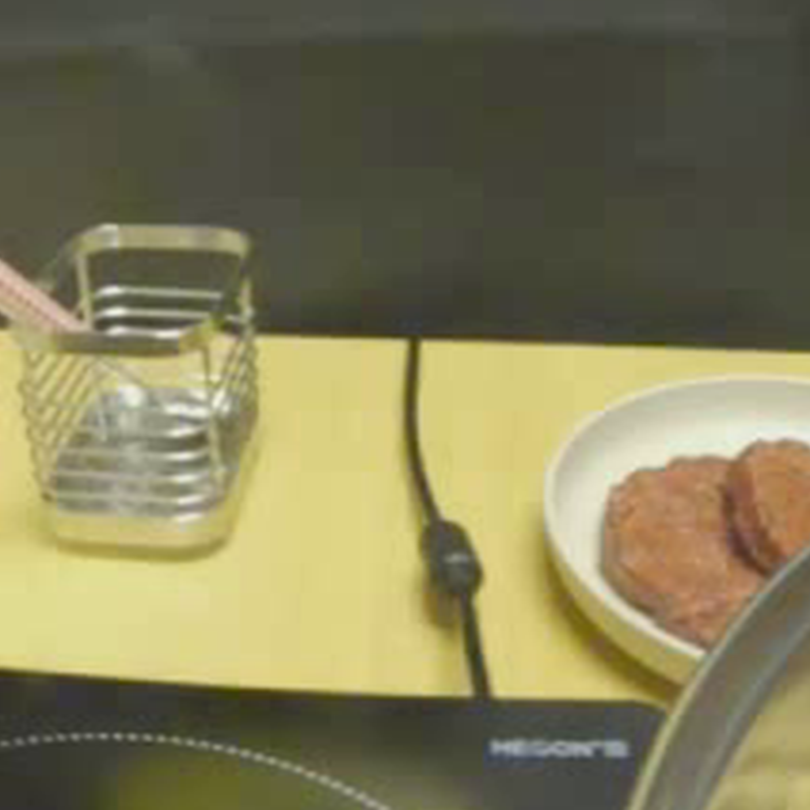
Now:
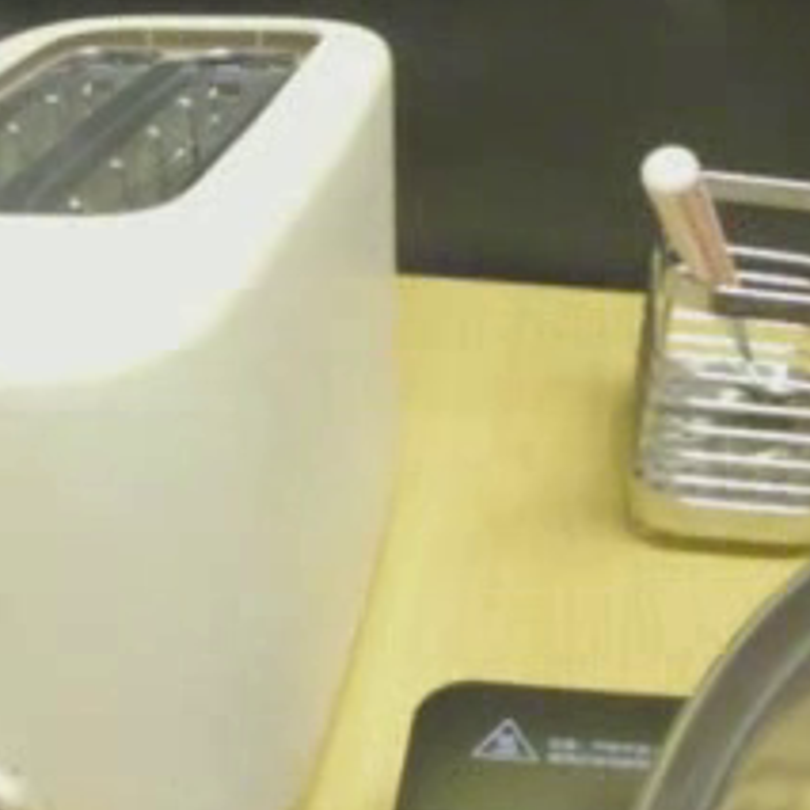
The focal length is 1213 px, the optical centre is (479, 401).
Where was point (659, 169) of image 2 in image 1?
out of view
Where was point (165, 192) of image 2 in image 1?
out of view
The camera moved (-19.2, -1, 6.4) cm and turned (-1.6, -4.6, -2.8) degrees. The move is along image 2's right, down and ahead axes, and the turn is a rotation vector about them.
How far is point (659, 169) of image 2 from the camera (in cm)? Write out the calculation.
Same point in image 1: out of view, so can't triangulate
Depth ~ 31.3 cm
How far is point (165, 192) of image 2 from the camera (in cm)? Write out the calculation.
Same point in image 1: out of view, so can't triangulate
Depth ~ 23.1 cm
